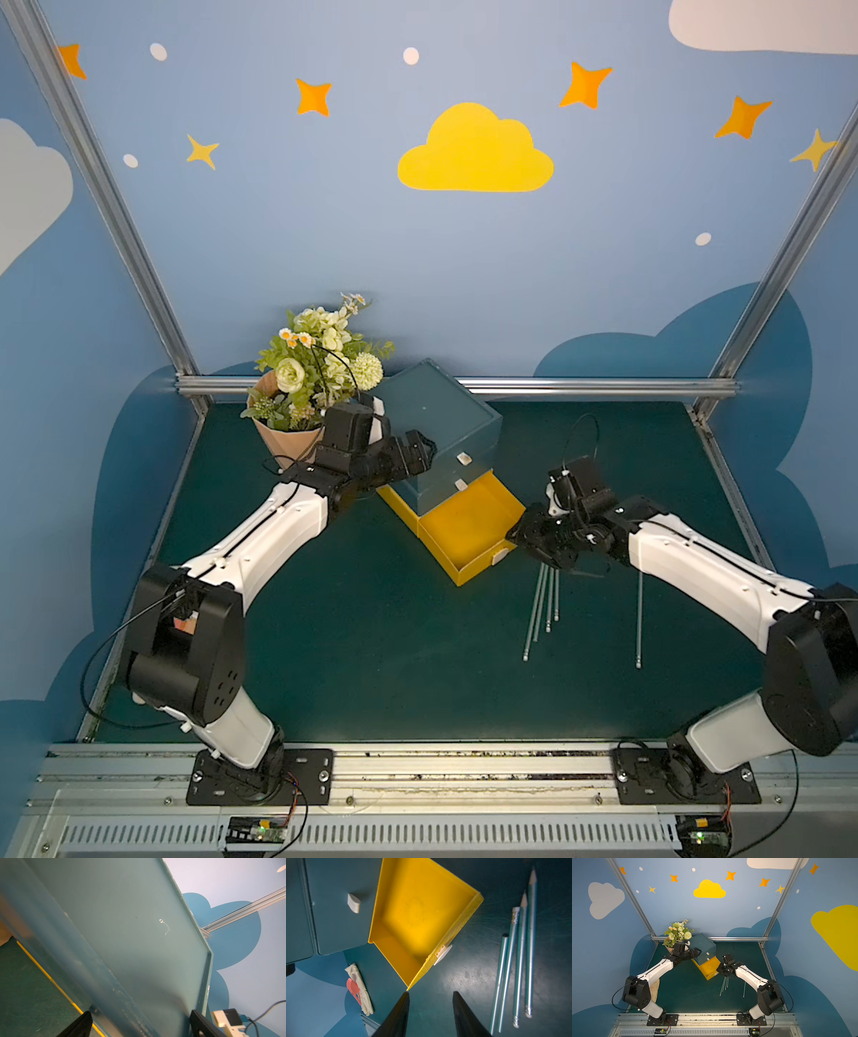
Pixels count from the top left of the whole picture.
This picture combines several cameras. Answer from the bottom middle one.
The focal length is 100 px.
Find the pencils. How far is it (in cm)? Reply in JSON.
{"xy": [520, 957], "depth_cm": 13.5}
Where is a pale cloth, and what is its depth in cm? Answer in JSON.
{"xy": [361, 990], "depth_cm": 48.4}
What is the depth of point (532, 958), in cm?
12.9
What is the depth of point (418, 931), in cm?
22.3
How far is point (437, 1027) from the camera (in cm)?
25.5
